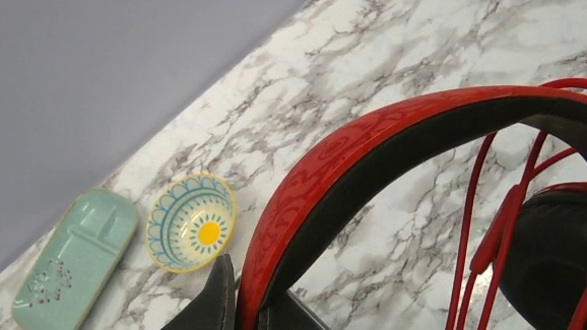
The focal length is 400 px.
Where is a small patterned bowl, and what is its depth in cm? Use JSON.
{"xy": [191, 219], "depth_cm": 51.6}
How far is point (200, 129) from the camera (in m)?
0.593
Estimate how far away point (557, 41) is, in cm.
44.9
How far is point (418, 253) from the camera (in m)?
0.417
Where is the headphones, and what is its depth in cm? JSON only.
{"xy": [541, 242], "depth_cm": 14.6}
